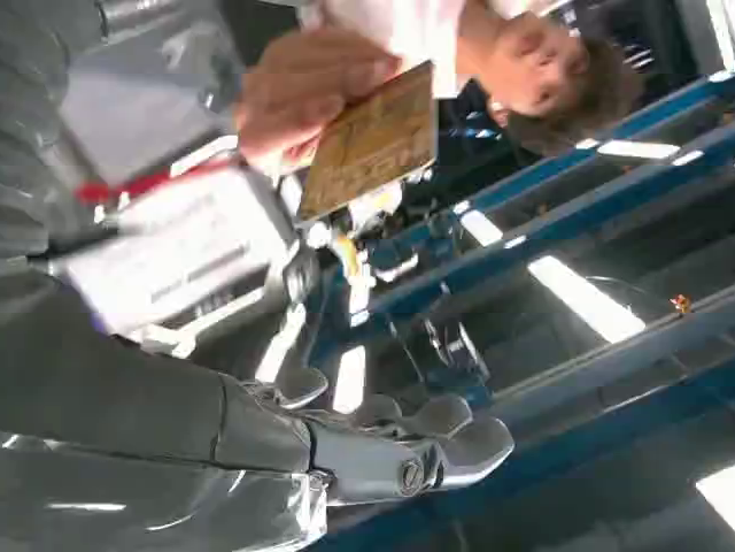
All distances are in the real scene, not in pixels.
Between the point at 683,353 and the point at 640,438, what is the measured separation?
53.7 centimetres

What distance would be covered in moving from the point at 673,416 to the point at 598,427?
0.983 ft

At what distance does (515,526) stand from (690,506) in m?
0.65

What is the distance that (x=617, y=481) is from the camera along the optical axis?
6.367 feet

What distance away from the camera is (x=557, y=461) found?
2.04 metres

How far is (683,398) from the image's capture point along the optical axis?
6.412 feet

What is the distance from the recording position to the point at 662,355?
2.23m

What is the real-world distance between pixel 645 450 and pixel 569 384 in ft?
1.36

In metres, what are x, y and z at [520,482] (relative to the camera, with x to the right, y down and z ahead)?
(0.653, 0.879, 2.080)

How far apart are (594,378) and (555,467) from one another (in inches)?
18.75

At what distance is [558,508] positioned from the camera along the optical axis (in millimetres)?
1964

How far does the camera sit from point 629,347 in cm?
224.7

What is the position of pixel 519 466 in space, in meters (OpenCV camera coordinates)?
(0.643, 0.803, 2.063)

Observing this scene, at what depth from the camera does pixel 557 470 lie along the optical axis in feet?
6.73

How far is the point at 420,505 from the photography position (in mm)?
2197

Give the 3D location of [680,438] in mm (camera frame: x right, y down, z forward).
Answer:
(1274, 663, 1959)

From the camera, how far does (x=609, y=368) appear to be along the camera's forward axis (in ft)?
7.42
